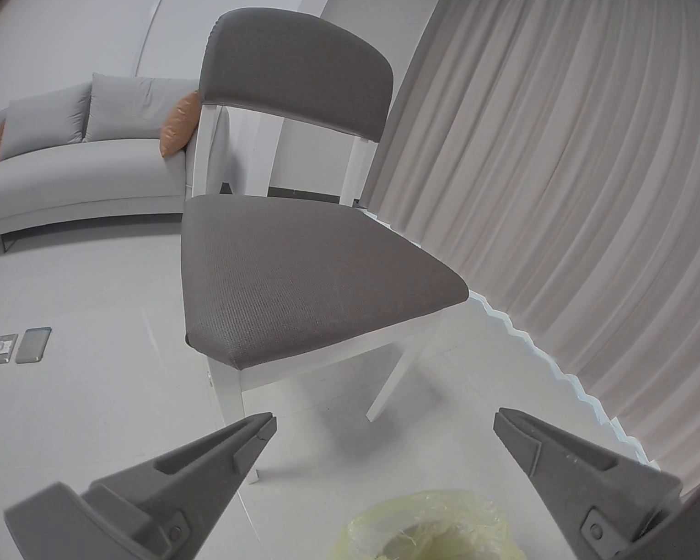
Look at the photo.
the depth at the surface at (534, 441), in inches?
approximately 2.0 inches
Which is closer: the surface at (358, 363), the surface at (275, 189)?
the surface at (358, 363)
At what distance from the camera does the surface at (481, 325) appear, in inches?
approximately 45.5 inches
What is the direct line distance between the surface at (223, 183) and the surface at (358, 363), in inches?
approximately 67.1 inches
